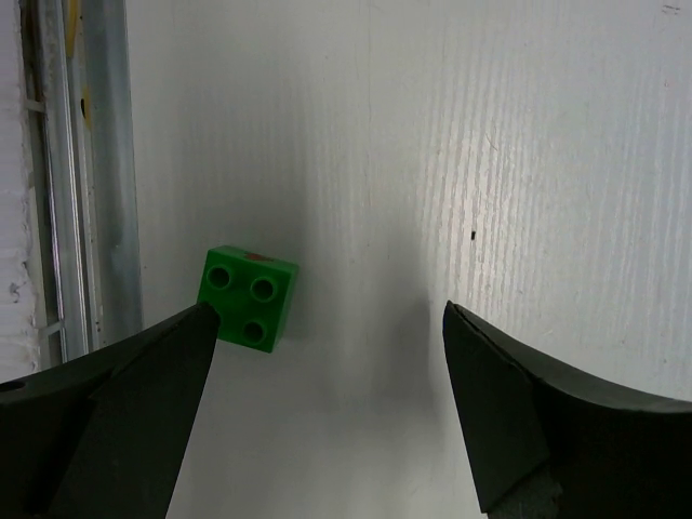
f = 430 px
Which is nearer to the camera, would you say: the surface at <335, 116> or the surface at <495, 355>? the surface at <495, 355>
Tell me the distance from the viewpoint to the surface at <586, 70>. 6.1 inches
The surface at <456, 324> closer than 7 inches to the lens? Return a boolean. true
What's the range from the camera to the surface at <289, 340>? 6.8 inches
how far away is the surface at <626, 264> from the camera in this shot 6.4 inches
